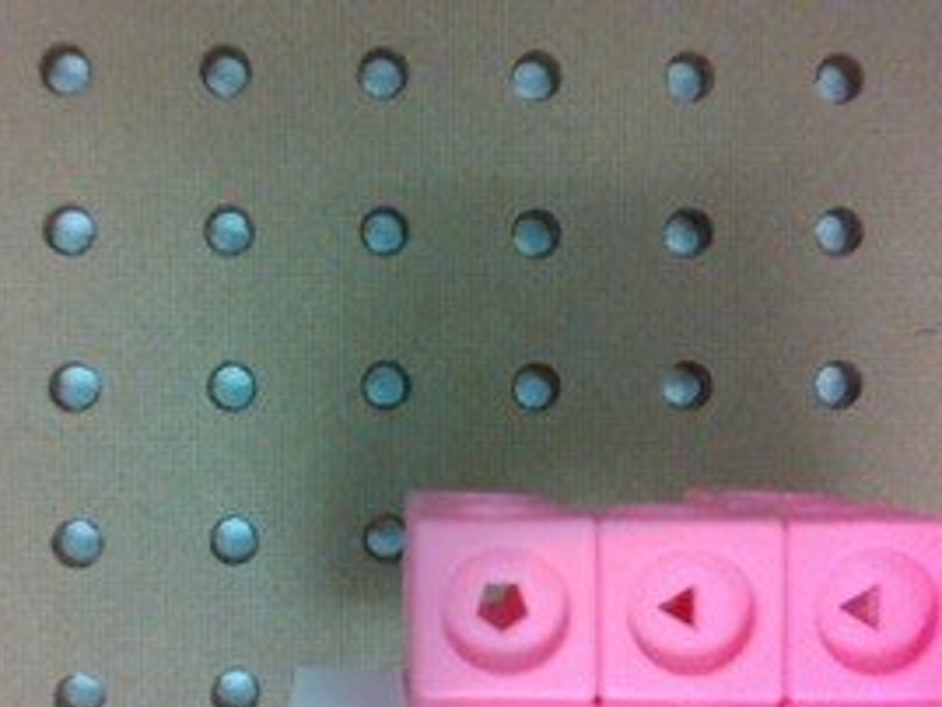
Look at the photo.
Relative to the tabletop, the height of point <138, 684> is 0.0 cm.
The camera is 17.7 cm above the tabletop.
